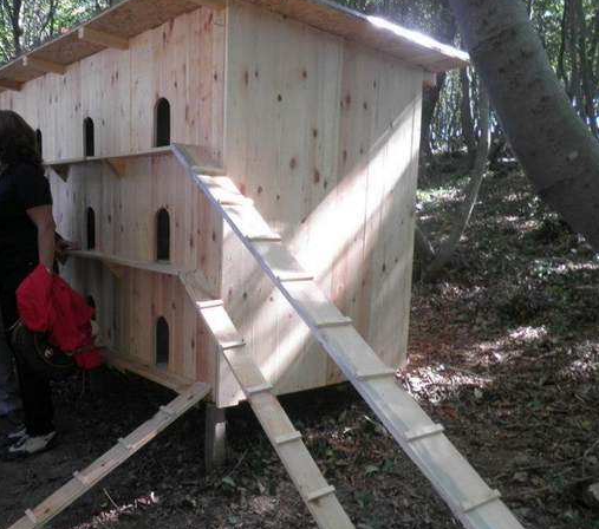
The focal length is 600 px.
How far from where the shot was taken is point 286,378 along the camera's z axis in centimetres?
399

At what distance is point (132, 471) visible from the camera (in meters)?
3.91

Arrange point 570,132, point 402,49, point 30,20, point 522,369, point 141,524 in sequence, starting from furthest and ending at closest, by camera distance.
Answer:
point 30,20
point 522,369
point 402,49
point 141,524
point 570,132

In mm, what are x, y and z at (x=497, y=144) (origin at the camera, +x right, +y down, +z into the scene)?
(4678, -2820, 14156)

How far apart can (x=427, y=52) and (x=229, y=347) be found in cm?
259

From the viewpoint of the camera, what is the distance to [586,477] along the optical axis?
3.28m

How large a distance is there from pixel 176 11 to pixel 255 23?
56cm

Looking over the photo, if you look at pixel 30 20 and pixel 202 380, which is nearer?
pixel 202 380

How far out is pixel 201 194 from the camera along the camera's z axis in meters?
3.65

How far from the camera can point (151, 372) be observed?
417 cm

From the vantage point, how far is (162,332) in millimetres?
4535

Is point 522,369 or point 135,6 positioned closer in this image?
point 135,6

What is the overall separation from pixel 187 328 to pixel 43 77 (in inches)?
130

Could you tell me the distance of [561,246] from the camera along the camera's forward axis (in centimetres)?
801

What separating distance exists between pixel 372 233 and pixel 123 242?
72.9 inches

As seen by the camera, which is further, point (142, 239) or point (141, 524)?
point (142, 239)

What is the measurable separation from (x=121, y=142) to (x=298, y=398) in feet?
7.62

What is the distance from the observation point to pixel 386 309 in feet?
14.9

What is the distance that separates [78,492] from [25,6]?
19050mm

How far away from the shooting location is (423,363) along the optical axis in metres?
5.28

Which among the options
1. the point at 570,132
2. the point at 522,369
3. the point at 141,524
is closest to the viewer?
the point at 570,132

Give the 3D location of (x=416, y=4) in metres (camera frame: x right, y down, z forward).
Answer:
(2.72, -6.06, 14.10)

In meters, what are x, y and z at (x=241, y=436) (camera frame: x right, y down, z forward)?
(-0.40, 1.18, 4.08)
